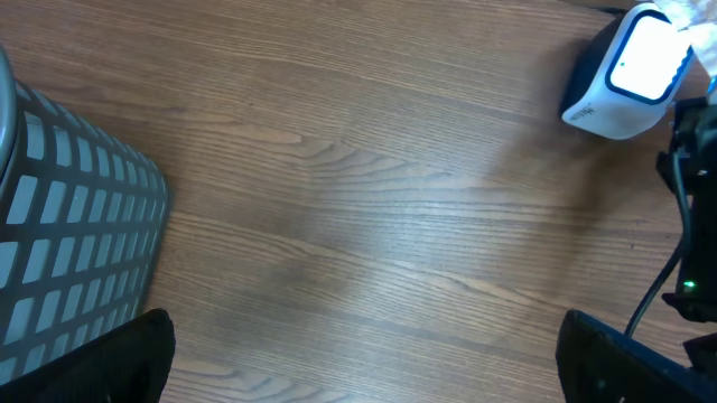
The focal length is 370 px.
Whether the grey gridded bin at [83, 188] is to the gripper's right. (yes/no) No
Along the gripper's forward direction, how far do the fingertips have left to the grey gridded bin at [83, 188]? Approx. 5.9 inches
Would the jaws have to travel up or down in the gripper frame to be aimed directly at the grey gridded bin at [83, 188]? Down
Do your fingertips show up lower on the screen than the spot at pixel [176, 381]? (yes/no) No
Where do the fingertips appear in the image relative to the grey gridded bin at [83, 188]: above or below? Below
